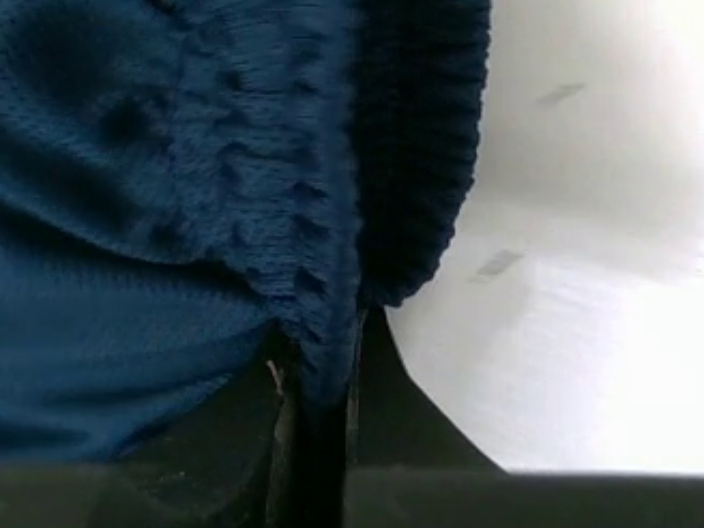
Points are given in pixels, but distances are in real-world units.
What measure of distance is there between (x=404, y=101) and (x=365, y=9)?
1.9 cm

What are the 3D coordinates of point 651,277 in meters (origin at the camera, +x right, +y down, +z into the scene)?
(0.054, 0.002, 0.152)

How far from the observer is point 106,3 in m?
0.14

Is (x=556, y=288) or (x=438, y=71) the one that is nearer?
(x=438, y=71)

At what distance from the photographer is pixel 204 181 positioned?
13.8 centimetres

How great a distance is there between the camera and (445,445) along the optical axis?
86 mm

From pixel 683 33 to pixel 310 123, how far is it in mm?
61

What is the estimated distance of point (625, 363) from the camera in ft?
0.53

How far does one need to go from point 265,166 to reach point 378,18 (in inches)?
1.15

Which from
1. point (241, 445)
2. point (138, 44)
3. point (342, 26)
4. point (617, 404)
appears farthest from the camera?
point (617, 404)

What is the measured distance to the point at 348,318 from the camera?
0.412 ft

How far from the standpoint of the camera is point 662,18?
130 millimetres

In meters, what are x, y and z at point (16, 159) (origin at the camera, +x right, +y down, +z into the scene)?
(-0.061, -0.019, 0.152)

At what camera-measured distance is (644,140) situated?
5.54 inches

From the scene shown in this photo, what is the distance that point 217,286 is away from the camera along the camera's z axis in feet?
0.50

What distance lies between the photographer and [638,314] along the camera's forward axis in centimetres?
15.6

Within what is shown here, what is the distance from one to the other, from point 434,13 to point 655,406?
0.289ft

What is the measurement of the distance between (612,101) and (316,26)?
0.05 metres

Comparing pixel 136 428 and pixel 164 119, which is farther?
pixel 136 428

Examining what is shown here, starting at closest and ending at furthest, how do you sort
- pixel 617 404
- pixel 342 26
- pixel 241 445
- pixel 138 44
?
1. pixel 241 445
2. pixel 342 26
3. pixel 138 44
4. pixel 617 404

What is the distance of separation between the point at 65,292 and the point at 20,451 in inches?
1.98

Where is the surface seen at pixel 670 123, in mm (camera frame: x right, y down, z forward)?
(53, -23, 138)

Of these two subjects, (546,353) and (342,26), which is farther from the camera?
(546,353)
